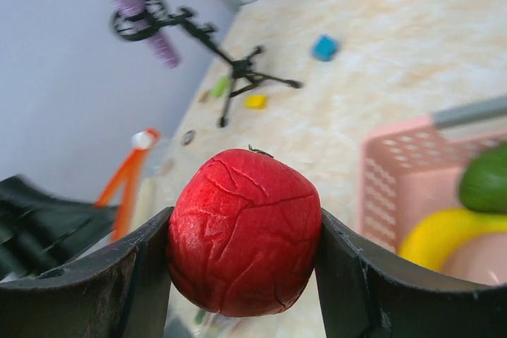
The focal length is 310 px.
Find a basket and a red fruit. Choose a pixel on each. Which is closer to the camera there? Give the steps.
Basket: at (419, 151), depth ≈ 29.1 cm
Red fruit: at (244, 223), depth ≈ 10.5 cm
Compare the depths: 10.5 < 29.1
Closer: red fruit
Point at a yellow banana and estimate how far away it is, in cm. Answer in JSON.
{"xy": [454, 225], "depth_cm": 25.7}
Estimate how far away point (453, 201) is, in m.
0.295
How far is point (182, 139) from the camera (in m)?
0.743
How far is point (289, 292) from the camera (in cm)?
10.9
